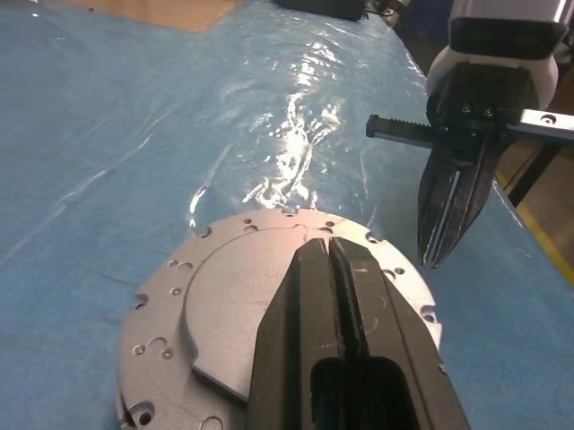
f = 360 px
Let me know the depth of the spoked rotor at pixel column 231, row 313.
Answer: 10.3 cm
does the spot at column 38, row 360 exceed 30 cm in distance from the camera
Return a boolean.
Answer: false
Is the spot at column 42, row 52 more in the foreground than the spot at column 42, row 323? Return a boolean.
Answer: false
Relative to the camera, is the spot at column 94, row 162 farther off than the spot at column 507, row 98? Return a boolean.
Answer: true
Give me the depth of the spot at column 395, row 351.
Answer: 6.3 cm
